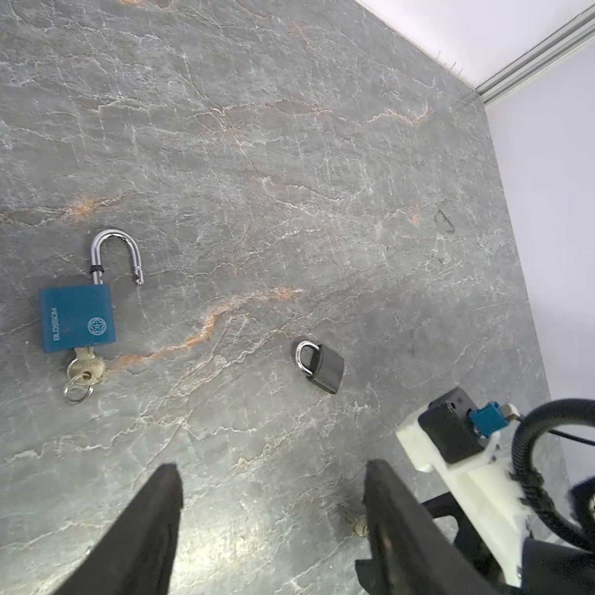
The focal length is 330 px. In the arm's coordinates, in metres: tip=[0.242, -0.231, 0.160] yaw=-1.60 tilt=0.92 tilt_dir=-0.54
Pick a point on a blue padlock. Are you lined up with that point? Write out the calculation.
Blue padlock: pixel (76, 319)
Where the gripper would land if it went straight down: (135, 442)
Error right in the image ~ -0.045 m
Error up in the image ~ 0.066 m
Image right, in the arm's axes = (cos(yaw), sin(yaw)) = (cos(-1.60), sin(-1.60)) = (-0.029, -1.000)
Image up, in the arm's axes = (-sin(yaw), cos(yaw)) = (1.000, -0.029)
Move = error right * image right + error up * image up = -0.045 * (-0.029, -1.000) + 0.066 * (1.000, -0.029) = (0.067, 0.043) m
Goal = tip + move = (0.242, -0.231) + (0.067, 0.043) = (0.309, -0.188) m
Distance to move = sqrt(0.067**2 + 0.043**2) = 0.080 m
Lined up (within 0.02 m)? 0.080 >= 0.02, so no
